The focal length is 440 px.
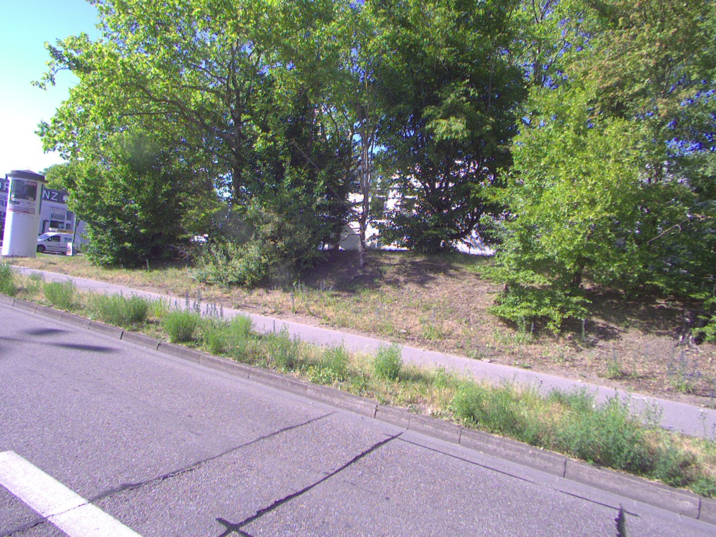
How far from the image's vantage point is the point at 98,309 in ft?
27.2

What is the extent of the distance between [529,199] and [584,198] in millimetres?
1938

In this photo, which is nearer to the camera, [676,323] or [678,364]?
[678,364]

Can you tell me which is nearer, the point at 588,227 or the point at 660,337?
the point at 588,227

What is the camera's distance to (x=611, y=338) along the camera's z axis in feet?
31.5

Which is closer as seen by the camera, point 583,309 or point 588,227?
point 588,227

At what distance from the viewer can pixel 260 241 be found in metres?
13.5

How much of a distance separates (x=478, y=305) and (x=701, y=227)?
4.57 meters

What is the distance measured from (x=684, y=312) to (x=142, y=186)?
1702 cm

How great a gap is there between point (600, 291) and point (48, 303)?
13044mm

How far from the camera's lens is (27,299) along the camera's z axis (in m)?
9.55

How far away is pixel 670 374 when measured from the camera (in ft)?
25.1

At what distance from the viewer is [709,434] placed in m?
5.64

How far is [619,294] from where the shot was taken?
36.9 feet

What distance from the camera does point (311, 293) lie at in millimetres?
12925

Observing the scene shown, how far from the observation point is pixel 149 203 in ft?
51.1

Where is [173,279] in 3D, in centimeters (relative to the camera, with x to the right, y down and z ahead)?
(-641, 36, 1500)

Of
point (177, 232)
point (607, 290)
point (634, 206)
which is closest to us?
point (634, 206)

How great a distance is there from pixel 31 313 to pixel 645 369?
481 inches

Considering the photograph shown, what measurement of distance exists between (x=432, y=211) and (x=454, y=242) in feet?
4.92

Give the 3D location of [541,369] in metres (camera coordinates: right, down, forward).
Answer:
(3.40, 1.82, 8.41)

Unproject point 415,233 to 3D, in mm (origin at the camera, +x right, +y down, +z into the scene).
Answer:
(1970, -1177, 15678)

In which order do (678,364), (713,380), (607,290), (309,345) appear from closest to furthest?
1. (309,345)
2. (713,380)
3. (678,364)
4. (607,290)
